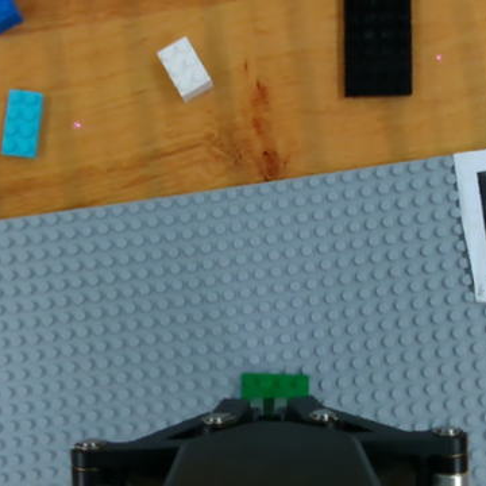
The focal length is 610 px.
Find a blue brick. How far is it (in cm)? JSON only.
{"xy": [23, 114], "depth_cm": 29.1}
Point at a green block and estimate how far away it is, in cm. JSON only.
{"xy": [263, 385], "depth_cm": 27.8}
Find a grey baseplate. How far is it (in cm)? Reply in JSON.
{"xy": [123, 303], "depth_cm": 28.8}
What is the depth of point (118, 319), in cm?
28.7
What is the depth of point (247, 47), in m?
0.292
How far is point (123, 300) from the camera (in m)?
0.288
